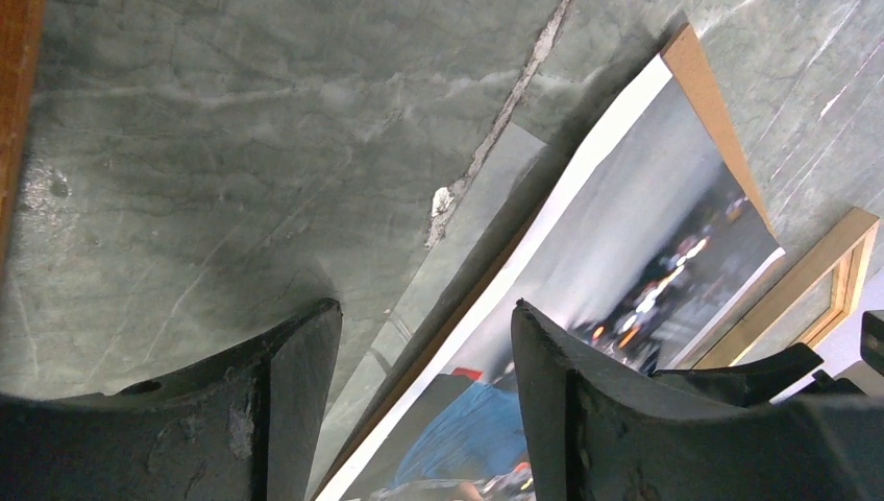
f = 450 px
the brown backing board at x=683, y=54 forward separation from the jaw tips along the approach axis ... 7.3 centimeters
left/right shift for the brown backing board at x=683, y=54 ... right by 9.0 centimeters
